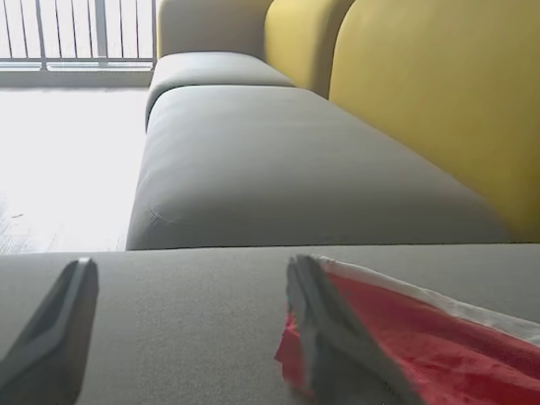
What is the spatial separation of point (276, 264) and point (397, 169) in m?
0.430

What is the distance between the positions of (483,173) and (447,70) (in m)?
0.225

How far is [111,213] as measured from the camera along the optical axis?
4.509 ft

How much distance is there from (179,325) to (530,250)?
0.390 meters

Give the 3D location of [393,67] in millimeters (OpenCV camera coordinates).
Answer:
(276, -310, 1156)

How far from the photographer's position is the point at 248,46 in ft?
8.057

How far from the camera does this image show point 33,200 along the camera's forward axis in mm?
1408

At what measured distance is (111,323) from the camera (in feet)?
1.276

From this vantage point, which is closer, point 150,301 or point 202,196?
point 150,301

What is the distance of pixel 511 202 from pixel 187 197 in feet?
1.599

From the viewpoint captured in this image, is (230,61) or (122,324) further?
(230,61)

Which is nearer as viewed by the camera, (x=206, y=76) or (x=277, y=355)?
(x=277, y=355)

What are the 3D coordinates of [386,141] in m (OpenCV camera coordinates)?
(0.228, -0.124, 1.018)

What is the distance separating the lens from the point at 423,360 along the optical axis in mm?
353

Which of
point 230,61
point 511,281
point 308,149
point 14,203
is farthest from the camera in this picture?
point 230,61

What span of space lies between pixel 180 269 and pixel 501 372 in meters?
0.278

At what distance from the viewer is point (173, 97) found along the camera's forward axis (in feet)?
4.415

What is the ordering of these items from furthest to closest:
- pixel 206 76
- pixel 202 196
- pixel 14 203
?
pixel 206 76 > pixel 14 203 > pixel 202 196

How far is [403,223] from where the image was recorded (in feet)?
2.477

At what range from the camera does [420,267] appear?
506mm

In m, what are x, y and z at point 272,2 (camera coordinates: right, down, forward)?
(0.007, -0.994, 2.401)

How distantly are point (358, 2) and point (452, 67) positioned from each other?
0.586 meters

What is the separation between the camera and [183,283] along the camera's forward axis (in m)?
0.454
